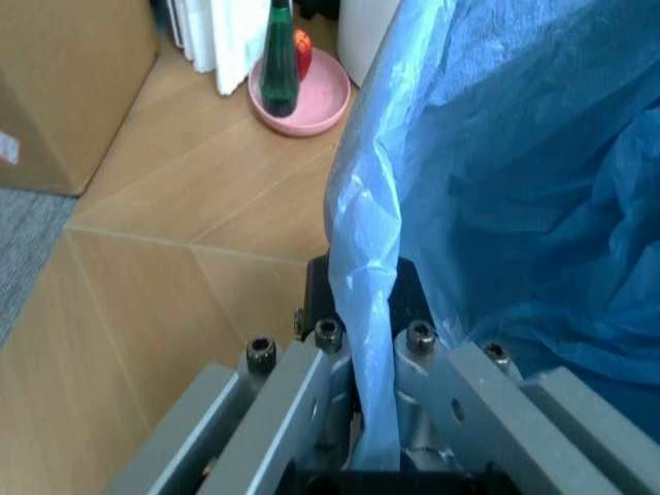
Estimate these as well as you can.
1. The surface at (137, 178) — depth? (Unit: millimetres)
585 millimetres
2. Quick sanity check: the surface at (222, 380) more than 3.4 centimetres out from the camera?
yes
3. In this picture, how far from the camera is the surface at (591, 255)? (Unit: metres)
0.207 metres
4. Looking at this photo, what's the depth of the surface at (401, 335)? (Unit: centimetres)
9.2 centimetres
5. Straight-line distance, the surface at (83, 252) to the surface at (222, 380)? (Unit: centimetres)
56.0 centimetres
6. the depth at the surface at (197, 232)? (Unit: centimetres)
55.2 centimetres
